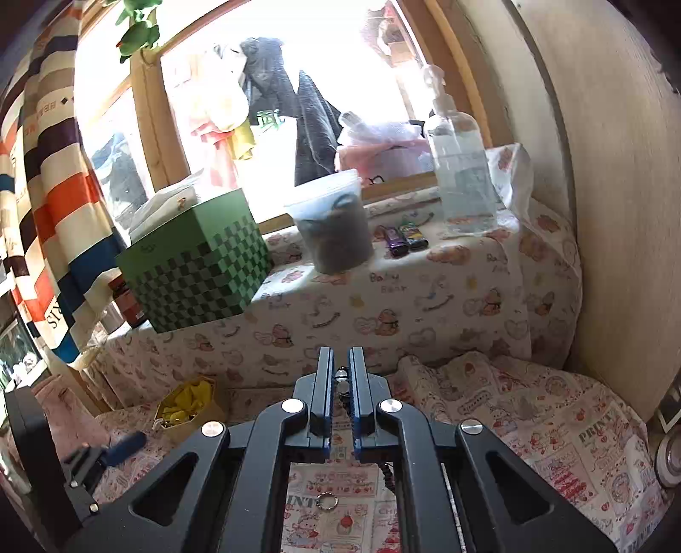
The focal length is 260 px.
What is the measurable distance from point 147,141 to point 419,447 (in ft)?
2.04

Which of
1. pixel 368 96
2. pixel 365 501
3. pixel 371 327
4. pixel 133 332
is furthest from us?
pixel 368 96

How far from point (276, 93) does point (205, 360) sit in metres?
0.76

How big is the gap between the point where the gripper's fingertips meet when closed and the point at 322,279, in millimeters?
177

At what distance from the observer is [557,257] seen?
0.787 feet

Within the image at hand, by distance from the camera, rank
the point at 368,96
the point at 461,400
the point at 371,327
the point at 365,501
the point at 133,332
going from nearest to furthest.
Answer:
the point at 365,501 → the point at 461,400 → the point at 371,327 → the point at 133,332 → the point at 368,96

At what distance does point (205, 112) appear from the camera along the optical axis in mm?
536

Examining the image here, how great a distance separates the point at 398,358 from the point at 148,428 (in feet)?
1.49

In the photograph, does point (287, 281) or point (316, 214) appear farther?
point (287, 281)

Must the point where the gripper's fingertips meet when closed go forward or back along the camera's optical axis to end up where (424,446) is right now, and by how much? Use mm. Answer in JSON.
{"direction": "back", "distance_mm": 74}

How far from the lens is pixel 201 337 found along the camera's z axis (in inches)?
13.43

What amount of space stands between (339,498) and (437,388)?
157 mm

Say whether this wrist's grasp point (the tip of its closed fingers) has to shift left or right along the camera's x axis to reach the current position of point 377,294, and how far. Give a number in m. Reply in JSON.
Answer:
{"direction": "right", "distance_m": 0.040}

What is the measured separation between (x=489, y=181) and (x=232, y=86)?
2.108 ft

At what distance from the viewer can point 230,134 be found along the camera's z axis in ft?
2.02

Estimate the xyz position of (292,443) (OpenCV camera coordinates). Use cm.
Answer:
(-1.4, 4.4, 6.3)

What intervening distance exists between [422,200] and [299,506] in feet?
1.34

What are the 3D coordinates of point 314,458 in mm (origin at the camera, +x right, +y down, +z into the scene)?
(-7, 49, 64)

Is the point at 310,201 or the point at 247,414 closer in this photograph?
the point at 310,201

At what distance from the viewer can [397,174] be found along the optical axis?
16.28 inches

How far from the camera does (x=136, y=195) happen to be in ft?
2.35

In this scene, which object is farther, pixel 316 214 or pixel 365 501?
pixel 316 214

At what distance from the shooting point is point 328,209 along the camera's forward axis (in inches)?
10.49

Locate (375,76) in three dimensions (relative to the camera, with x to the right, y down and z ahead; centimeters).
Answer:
(10.8, -64.6, 60.5)

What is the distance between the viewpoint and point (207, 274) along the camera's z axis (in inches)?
10.34

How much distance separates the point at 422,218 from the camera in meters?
0.35

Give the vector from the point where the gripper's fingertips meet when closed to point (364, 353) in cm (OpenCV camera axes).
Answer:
(3.0, 4.8, 19.7)
